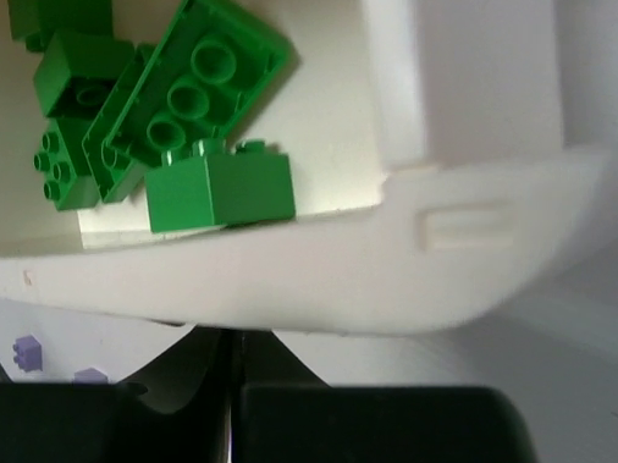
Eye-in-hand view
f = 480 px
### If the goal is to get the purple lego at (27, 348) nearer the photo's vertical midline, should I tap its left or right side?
left

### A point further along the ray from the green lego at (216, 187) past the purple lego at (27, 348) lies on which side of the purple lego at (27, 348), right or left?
left

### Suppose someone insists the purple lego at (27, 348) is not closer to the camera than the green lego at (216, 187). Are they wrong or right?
right

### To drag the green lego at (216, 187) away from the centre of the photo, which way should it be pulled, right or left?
left

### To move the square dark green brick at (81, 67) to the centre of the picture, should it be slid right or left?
right

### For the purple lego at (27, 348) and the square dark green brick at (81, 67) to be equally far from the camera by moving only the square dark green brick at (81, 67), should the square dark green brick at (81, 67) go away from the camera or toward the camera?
away from the camera

